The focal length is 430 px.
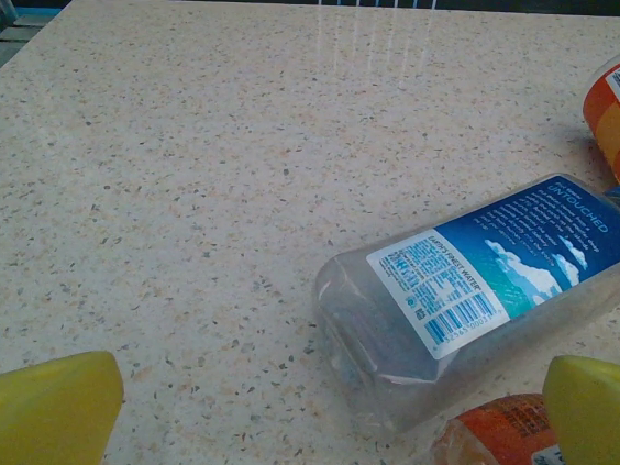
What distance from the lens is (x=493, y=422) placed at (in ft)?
0.348

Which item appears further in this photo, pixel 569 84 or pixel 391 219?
pixel 569 84

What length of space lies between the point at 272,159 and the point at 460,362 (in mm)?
165

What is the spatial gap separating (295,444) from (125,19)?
38.1 centimetres

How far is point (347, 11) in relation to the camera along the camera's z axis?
0.396m

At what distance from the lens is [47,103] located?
29.0 cm

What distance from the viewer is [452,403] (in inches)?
5.69

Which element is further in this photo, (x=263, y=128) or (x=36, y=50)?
(x=36, y=50)

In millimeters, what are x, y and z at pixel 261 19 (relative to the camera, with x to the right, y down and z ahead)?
(-44, -193, 382)

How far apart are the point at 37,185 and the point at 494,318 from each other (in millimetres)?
239

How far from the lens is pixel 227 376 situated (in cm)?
16.9

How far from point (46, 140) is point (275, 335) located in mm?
196

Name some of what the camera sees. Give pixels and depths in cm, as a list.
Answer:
- smooth blue-labelled bottle (500, 278): 13.5 cm
- table (192, 156): 25.5 cm
- orange-labelled bottle (495, 458): 9.6 cm

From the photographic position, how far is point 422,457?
0.490 feet

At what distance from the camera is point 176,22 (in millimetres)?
374

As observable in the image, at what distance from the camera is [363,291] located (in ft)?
0.453

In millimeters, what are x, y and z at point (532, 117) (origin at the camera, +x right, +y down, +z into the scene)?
(153, -79, 286)

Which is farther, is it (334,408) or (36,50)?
(36,50)
